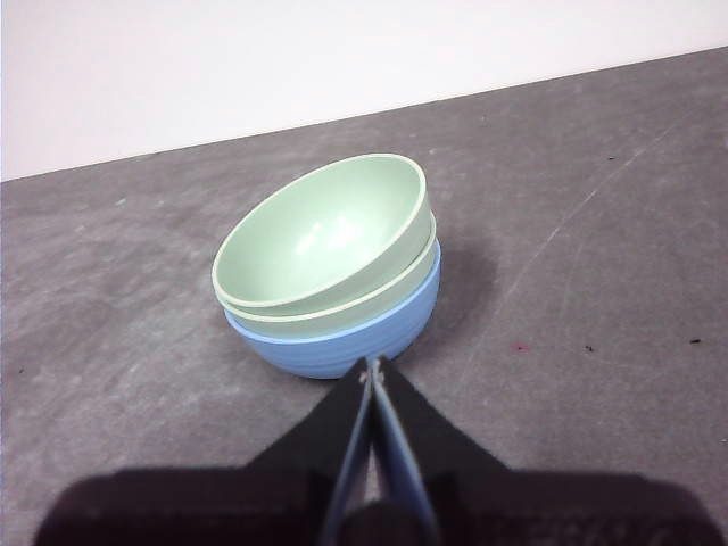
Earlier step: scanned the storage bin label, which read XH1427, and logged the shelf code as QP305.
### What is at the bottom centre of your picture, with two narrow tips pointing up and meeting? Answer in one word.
Gripper

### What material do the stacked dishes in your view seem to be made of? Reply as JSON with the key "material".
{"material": "plastic"}

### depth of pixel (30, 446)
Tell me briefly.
Estimated at 12.8 in.

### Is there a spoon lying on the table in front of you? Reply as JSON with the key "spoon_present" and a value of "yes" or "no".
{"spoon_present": "no"}

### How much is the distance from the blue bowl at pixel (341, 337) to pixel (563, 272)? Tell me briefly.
It comes to 6.8 in.

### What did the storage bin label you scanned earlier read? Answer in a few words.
It read XH1427

